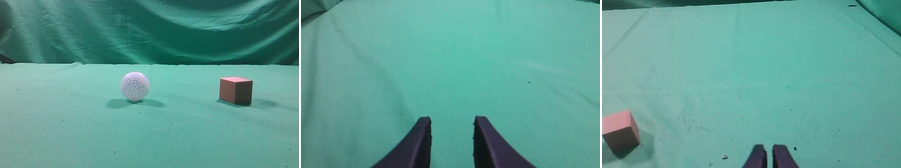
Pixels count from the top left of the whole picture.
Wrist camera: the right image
Prompt: Is the cube block at (619, 129) inside 20 inches of the manipulator's finger tips?
a. No
b. Yes
Response: b. Yes

